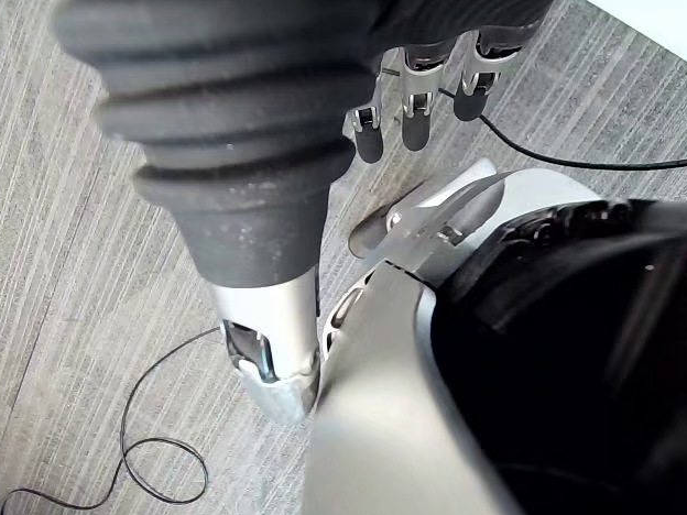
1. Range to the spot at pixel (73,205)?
Close to 0.649 m.
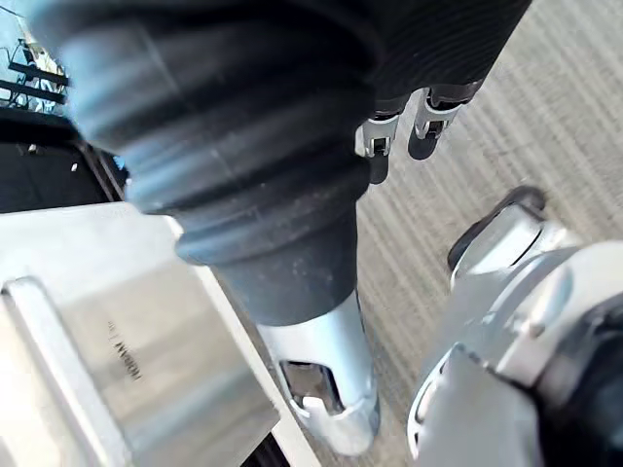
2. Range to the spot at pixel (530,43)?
Close to 0.465 m.
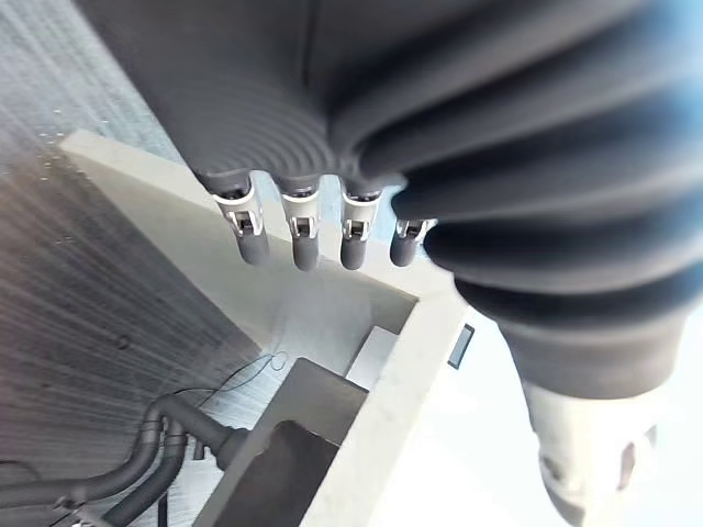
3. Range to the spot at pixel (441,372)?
Close to 0.216 m.
